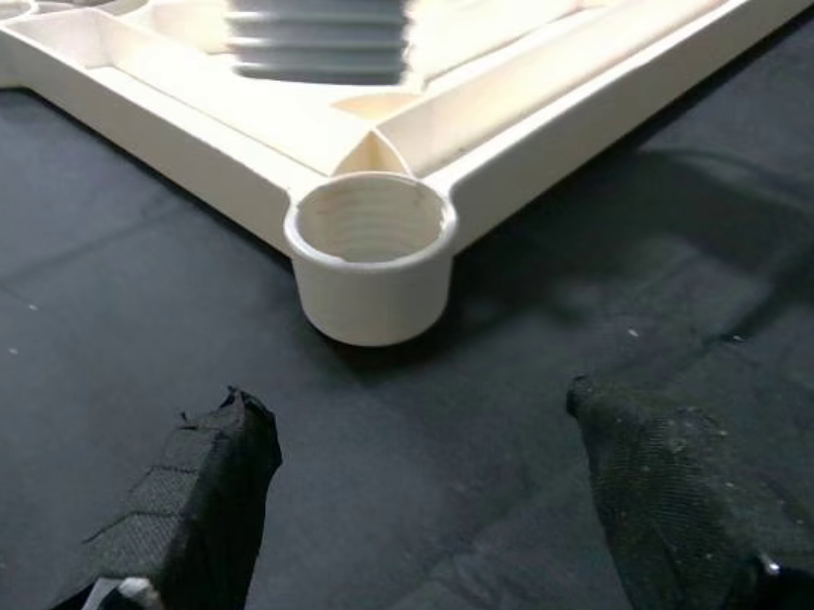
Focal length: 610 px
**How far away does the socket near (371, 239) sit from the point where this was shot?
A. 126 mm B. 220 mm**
B

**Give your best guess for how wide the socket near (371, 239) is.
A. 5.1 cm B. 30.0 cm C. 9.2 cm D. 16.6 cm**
A

